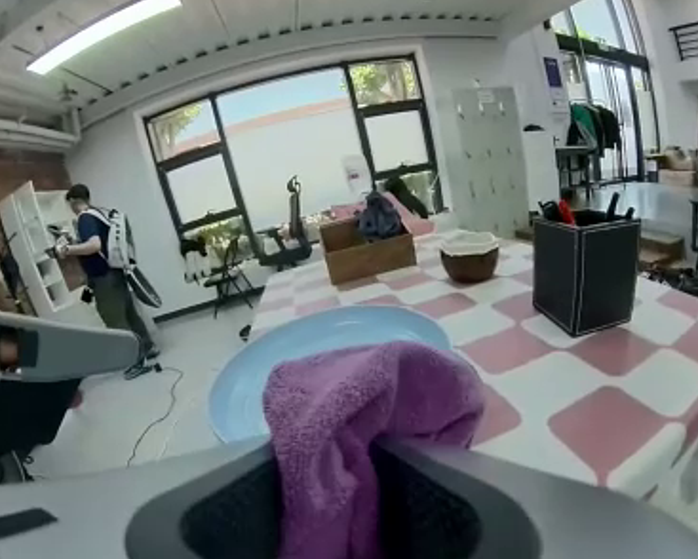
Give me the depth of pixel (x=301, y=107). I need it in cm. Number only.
321.7
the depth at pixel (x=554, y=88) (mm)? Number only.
3281
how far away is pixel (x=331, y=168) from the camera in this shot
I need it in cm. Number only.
341.5
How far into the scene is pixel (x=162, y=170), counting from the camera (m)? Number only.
3.082
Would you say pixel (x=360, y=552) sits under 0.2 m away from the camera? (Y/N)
Y
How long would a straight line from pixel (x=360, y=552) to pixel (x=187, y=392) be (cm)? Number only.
207.3
